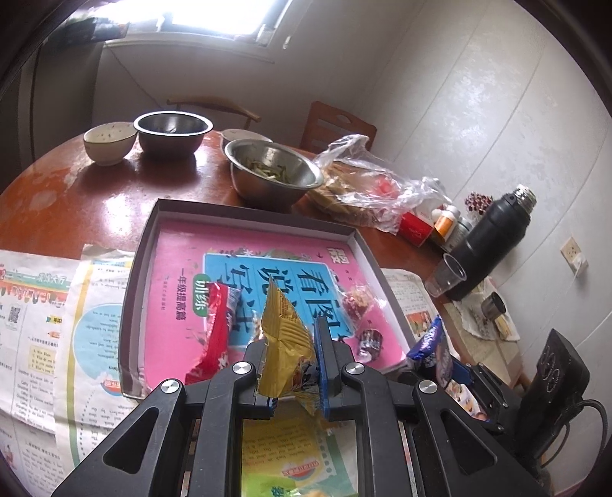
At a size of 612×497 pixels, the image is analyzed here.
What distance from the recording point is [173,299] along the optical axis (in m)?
0.202

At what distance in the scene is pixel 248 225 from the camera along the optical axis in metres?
0.313

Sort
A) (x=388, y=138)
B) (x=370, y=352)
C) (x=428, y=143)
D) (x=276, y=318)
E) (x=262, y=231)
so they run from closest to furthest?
(x=276, y=318) → (x=370, y=352) → (x=262, y=231) → (x=428, y=143) → (x=388, y=138)

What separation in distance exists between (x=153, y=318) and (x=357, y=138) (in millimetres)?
365

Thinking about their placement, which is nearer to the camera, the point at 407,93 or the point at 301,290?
the point at 301,290

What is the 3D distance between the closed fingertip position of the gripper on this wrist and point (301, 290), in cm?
15.1

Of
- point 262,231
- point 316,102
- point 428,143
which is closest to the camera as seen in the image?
point 262,231

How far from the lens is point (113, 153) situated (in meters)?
0.276

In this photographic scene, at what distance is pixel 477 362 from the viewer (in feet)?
1.123

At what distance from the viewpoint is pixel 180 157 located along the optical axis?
37.9 cm

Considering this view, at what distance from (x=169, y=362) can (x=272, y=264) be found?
0.168 metres

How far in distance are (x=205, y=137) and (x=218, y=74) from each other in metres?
0.721

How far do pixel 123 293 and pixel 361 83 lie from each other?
1553mm

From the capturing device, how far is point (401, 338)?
27.3 centimetres

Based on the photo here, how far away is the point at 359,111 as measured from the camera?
1.240 meters

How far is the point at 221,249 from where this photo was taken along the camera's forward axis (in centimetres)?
27.3

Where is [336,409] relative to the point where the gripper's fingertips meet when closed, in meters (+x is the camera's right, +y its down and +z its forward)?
(0.011, 0.013, -0.065)

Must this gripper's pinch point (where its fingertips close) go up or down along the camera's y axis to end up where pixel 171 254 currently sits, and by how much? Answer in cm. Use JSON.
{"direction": "up", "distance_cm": 4.3}

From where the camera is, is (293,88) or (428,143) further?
(293,88)

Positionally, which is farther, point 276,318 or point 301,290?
point 301,290

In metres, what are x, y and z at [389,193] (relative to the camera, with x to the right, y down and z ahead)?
(0.152, -0.118, 0.377)

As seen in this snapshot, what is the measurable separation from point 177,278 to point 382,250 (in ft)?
1.215

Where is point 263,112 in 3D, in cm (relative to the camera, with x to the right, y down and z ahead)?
(-20.5, -81.5, 109.8)

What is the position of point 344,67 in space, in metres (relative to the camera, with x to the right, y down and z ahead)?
(0.249, -1.112, 0.999)

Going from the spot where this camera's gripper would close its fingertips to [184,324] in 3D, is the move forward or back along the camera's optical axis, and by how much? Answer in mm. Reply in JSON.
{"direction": "forward", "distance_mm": 62}

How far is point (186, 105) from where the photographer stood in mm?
875

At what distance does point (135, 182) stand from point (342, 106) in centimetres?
134.0
